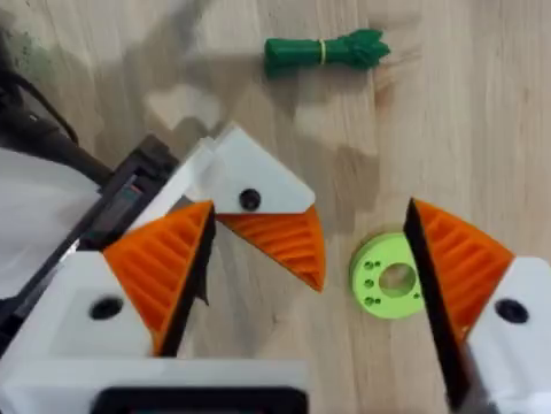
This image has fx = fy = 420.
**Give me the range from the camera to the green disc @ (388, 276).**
Around 0.420 meters.

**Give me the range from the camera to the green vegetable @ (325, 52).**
Around 0.334 meters.

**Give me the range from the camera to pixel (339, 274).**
Around 0.416 meters.

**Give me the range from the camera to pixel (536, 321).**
Around 0.111 meters.

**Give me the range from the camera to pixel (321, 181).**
Around 0.387 meters.

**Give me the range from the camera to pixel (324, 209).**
Around 0.396 meters.

